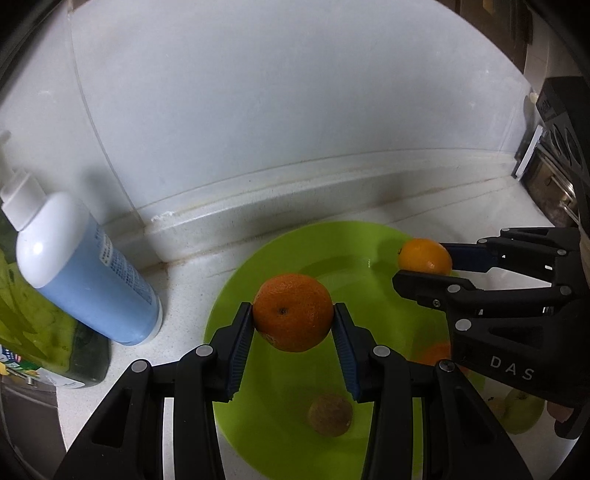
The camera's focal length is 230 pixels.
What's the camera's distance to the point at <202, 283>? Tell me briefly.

Depth: 7.4 inches.

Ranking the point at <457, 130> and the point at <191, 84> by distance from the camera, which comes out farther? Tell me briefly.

The point at <457, 130>, it's more distant.

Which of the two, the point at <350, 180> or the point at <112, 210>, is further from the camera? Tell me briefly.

the point at <350, 180>

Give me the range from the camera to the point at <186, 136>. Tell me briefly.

Close to 5.2 inches.

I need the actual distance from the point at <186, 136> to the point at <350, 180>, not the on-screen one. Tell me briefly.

Estimated: 5.9 inches.

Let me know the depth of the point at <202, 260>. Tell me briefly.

8.0 inches, roughly.

